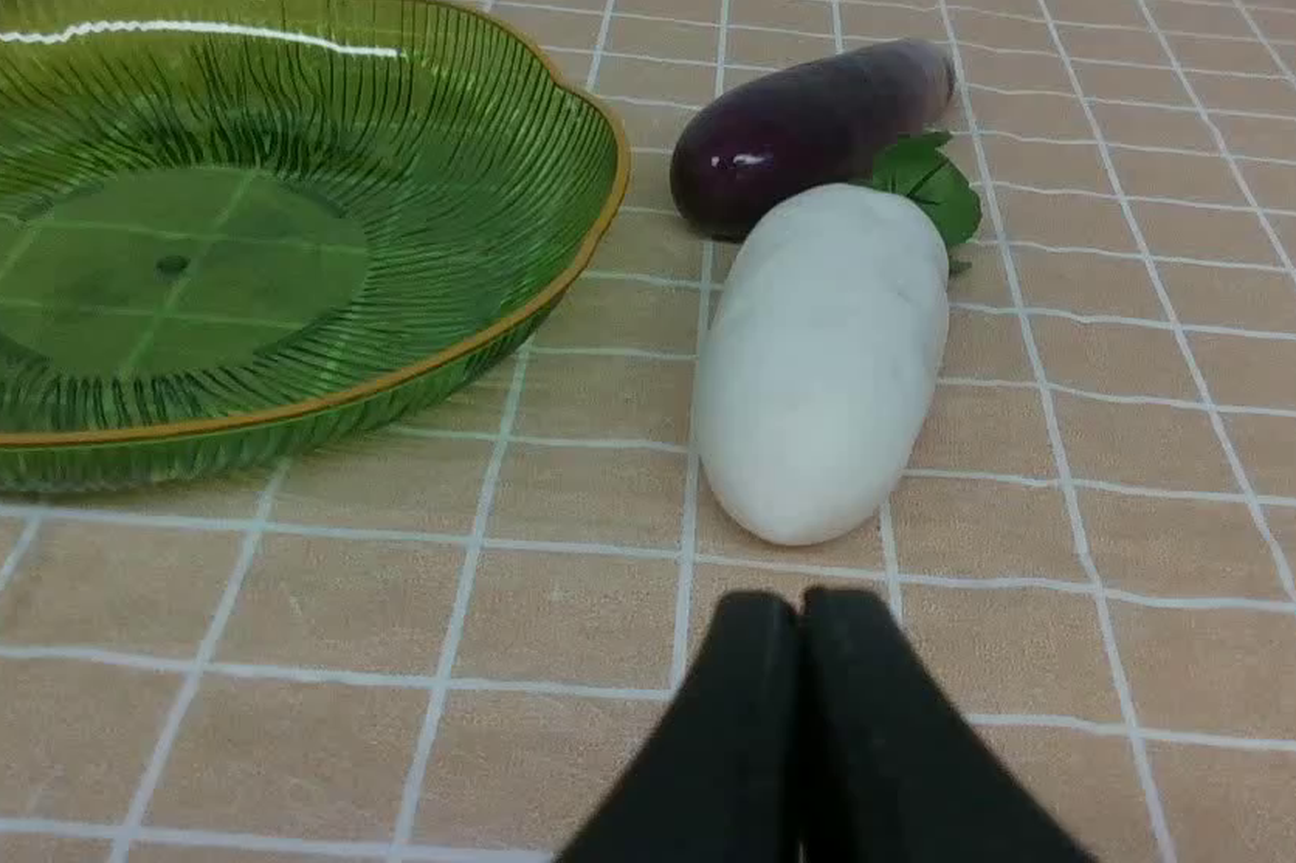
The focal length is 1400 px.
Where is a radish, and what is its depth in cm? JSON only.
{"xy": [823, 346], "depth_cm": 32.3}
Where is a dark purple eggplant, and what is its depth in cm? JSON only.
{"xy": [789, 137], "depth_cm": 43.2}
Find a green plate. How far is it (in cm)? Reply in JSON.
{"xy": [169, 209], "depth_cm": 42.2}
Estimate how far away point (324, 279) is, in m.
0.402
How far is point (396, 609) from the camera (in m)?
0.307
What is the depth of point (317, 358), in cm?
37.2
